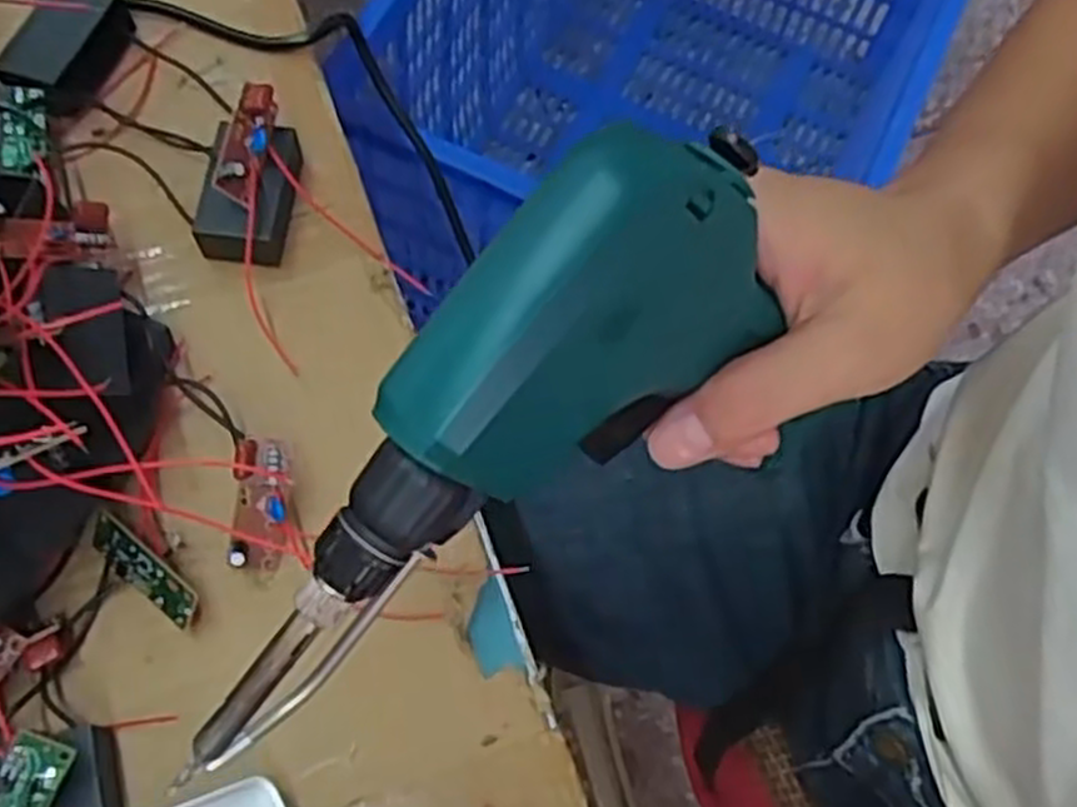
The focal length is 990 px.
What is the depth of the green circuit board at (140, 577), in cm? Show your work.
Edges: (95, 527), (199, 617)
Actual span ≈ 4.4 cm
Span in pixels = √((199 - 95)² + (617 - 527)²) = 138 px
Distance = focal length × actual span / span in pixels = 990 × 4.4 / 138 = 31.6 cm
